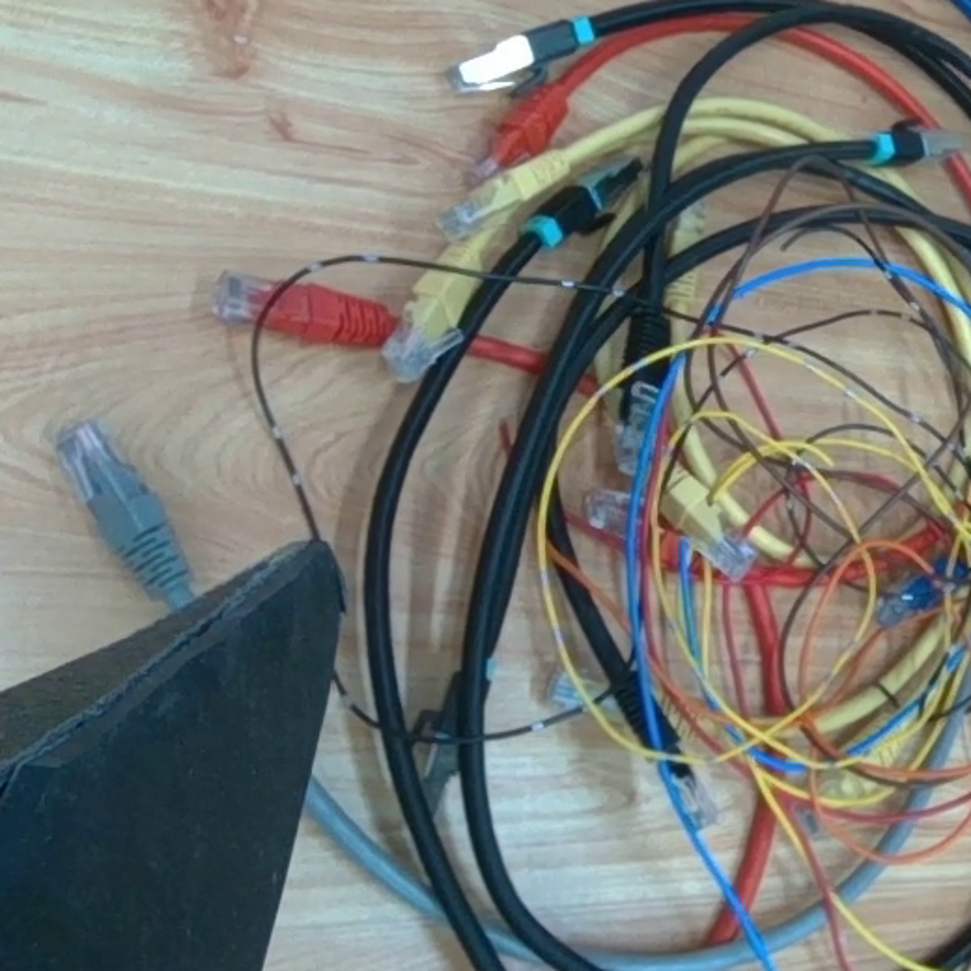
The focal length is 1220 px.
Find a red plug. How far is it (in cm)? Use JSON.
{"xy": [320, 312], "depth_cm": 30.4}
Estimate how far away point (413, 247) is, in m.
0.335
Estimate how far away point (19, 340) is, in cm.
28.4
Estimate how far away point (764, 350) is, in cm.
37.7
